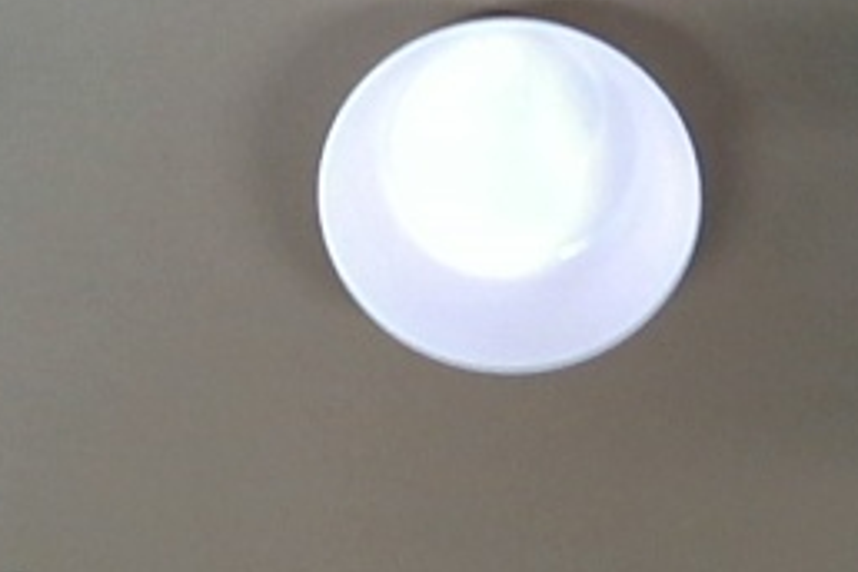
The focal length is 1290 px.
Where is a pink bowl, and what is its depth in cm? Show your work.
Position in the image: (513, 197)
Endpoints: (378, 64), (641, 327)
Apparent size = sqrt((641 - 378)^2 + (327 - 64)^2) = 372 px
Physical size: about 12.0 cm
Depth = focal length * physical size / apparent size = 1290 * 12.0 / 372 = 41.6 cm
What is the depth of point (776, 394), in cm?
46.8
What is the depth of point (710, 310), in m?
0.46
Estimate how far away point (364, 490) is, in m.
0.49
